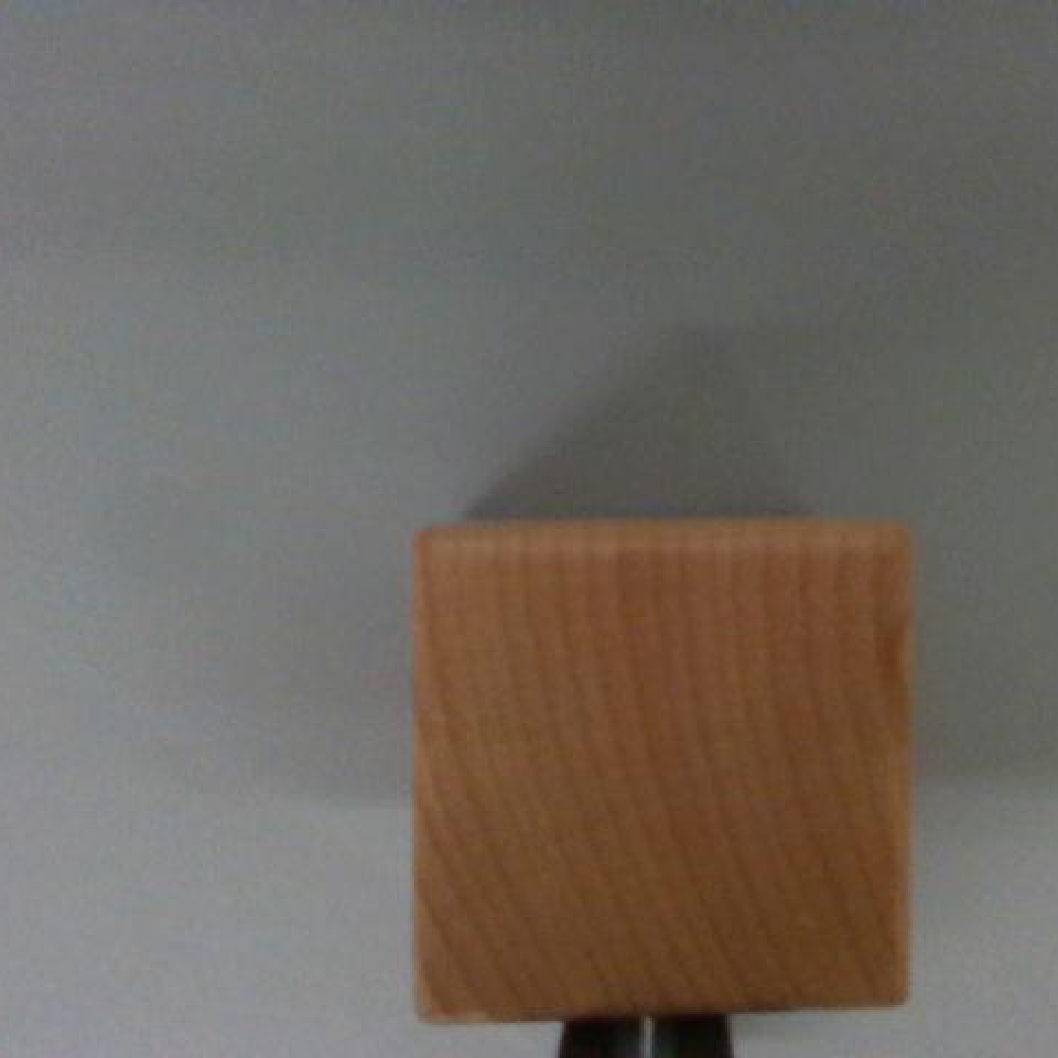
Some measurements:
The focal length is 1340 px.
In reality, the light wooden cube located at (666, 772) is 4.4 centimetres wide.
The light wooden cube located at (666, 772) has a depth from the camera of 11.9 centimetres.
